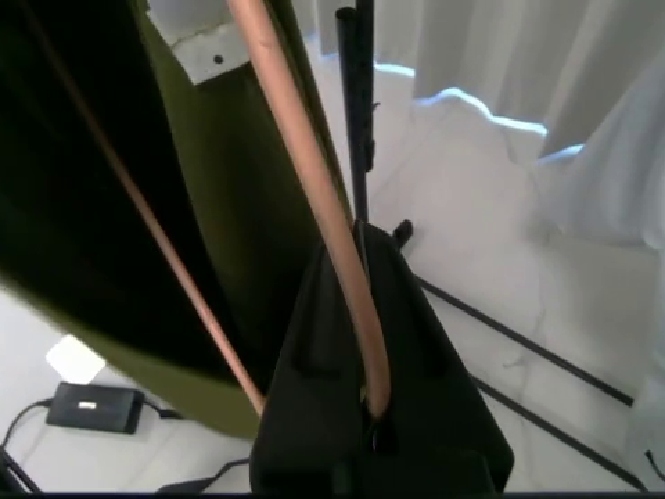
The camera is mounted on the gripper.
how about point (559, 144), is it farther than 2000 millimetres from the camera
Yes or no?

No

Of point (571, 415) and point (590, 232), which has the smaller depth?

Point (590, 232)

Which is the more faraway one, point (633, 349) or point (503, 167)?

Point (503, 167)

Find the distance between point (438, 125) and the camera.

Around 1397 millimetres

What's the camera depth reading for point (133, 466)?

Around 1019 millimetres

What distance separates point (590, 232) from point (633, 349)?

Around 521 millimetres

